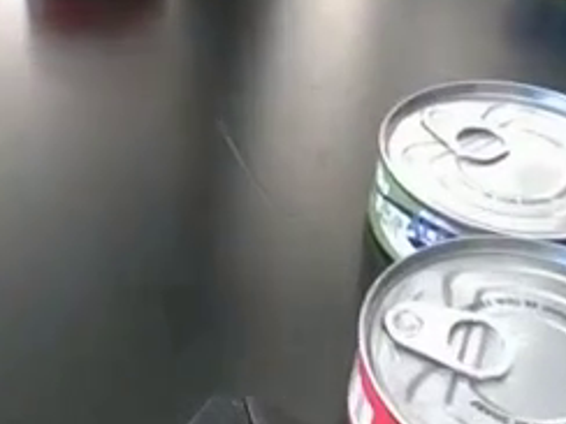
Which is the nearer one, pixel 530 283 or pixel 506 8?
pixel 530 283

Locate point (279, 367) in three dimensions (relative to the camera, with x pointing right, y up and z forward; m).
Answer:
(-0.001, -0.047, 0.224)

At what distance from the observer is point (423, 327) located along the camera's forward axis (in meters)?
0.198

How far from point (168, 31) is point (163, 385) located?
0.713 ft

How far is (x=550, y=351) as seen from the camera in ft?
0.643

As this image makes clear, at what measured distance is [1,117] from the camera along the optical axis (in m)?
0.317

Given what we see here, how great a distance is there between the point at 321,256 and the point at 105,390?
0.089 meters

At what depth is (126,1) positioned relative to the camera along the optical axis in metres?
0.403

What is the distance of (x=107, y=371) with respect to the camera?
217 millimetres

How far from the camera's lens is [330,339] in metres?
0.234

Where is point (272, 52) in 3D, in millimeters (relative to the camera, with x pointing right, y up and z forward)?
(-7, 74, 368)

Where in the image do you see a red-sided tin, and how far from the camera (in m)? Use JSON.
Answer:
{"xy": [537, 399], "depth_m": 0.184}

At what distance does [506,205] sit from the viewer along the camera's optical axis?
240 millimetres

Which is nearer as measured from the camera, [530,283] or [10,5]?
[530,283]

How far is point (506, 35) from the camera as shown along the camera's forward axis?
1.279 ft

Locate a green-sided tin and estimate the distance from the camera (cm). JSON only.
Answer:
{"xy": [513, 165], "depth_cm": 25.6}

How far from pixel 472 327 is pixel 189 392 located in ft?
0.263

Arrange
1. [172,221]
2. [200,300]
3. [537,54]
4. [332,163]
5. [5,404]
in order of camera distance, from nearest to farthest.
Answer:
[5,404]
[200,300]
[172,221]
[332,163]
[537,54]
